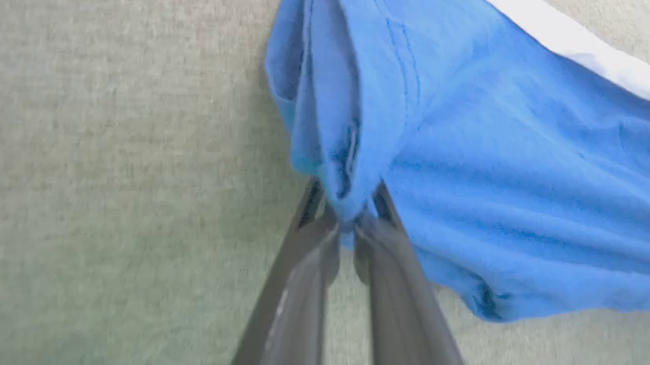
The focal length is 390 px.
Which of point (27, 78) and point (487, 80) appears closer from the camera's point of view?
point (27, 78)

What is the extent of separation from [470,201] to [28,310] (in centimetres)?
14.8

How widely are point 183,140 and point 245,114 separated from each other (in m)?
0.023

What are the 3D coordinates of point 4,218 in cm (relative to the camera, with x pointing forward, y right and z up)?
(10.4, -8.7, -1.0)

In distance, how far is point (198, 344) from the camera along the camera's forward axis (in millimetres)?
122

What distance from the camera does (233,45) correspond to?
135 mm

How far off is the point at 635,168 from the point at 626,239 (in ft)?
0.174

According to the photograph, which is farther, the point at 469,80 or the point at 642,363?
the point at 642,363

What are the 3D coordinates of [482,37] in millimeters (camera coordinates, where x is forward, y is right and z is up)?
(180, 77, 71)

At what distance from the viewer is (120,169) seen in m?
0.116

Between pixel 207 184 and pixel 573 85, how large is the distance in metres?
0.205

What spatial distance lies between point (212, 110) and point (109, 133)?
0.032 m

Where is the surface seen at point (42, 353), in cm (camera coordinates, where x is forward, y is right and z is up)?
(10.5, -7.5, -4.6)

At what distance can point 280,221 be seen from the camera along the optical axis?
0.135m

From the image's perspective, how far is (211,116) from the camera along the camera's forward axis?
0.423 ft

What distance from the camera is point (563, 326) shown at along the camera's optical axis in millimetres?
194

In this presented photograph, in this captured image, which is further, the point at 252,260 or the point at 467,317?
the point at 467,317

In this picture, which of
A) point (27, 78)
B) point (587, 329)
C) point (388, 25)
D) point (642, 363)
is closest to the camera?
point (27, 78)

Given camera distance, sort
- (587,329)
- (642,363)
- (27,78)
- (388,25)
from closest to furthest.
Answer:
(27,78) → (388,25) → (587,329) → (642,363)

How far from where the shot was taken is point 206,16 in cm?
13.2

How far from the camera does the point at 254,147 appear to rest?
13.4 centimetres

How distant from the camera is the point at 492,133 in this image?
15.9 cm

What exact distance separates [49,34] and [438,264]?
0.498ft
